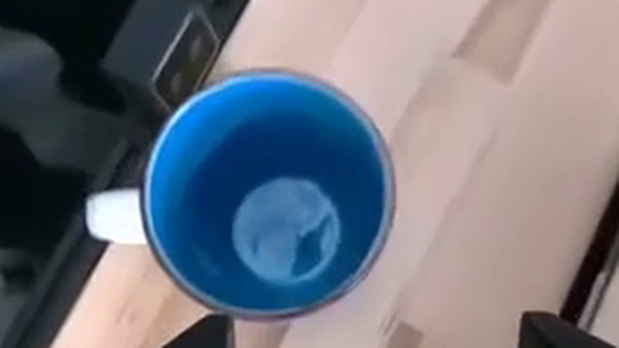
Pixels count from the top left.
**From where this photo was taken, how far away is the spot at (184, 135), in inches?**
Roughly 10.7 in

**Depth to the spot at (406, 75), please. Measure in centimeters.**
Roughly 37.1 cm

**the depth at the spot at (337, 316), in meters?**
Roughly 0.348 m

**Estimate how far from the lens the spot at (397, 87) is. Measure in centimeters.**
Roughly 37.0 cm

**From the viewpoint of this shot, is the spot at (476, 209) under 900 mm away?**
Yes

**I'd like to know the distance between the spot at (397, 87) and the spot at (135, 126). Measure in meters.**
Roughly 0.128 m

